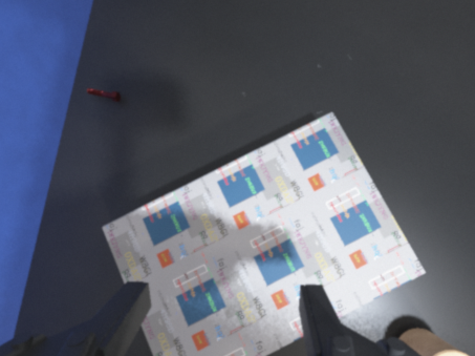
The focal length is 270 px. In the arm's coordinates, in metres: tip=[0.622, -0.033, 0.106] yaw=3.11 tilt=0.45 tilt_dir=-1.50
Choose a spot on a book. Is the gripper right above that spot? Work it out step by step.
Book: pixel (258, 253)
Spot straight below the gripper: (244, 269)
Offset right in the picture ≈ 0.009 m
Offset up in the picture ≈ 0.010 m
Picture right, in the arm's axes = (cos(yaw), sin(yaw)) = (cos(3.11), sin(3.11)) = (-1.000, 0.032)
Picture up, in the arm's axes = (-sin(yaw), cos(yaw)) = (-0.032, -1.000)
Move = offset right × picture right + offset up × picture up = 0.009 × (-1.000, 0.032) + 0.010 × (-0.032, -1.000) = (-0.009, -0.010) m
New position = tip + move = (0.622, -0.033) + (-0.009, -0.010) = (0.613, -0.043) m
Distance to move = √((-0.009)² + (-0.010)²) = 0.013 m
Lined up (within 0.02 m)? 0.013 < 0.02, so yes
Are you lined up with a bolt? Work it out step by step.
Bolt: pixel (112, 95)
Spot straight below the gripper: (244, 269)
Offset right in the picture ≈ -0.118 m
Offset up in the picture ≈ 0.136 m
Picture right, in the arm's axes = (cos(yaw), sin(yaw)) = (cos(3.11), sin(3.11)) = (-1.000, 0.032)
Picture up, in the arm's axes = (-sin(yaw), cos(yaw)) = (-0.032, -1.000)
Move = offset right × picture right + offset up × picture up = -0.118 × (-1.000, 0.032) + 0.136 × (-0.032, -1.000) = (0.114, -0.140) m
New position = tip + move = (0.622, -0.033) + (0.114, -0.140) = (0.736, -0.173) m
Distance to move = √(0.114² + (-0.140)²) = 0.181 m
Lined up (within 0.02 m)? 0.181 ≥ 0.02, so no
